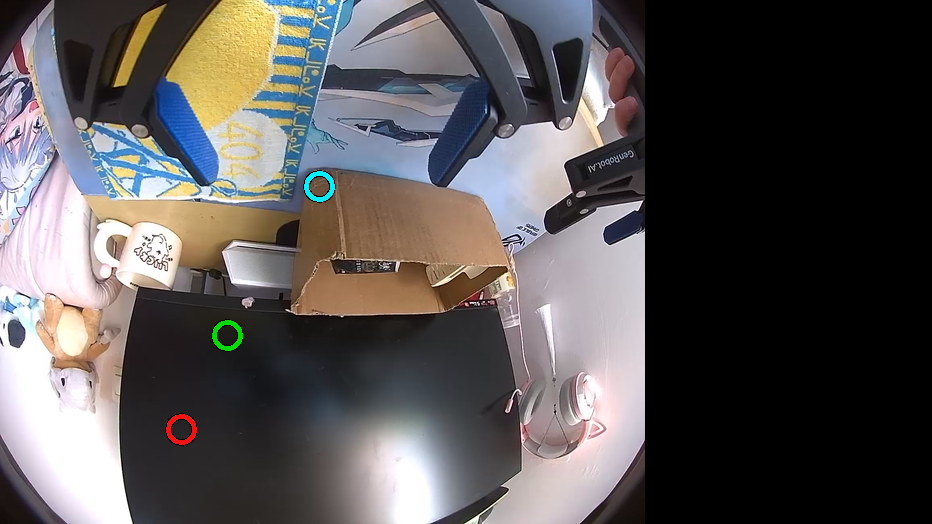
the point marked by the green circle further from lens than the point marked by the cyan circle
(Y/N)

Y

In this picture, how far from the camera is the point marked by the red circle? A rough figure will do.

20 centimetres

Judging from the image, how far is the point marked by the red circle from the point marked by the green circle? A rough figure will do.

14 centimetres

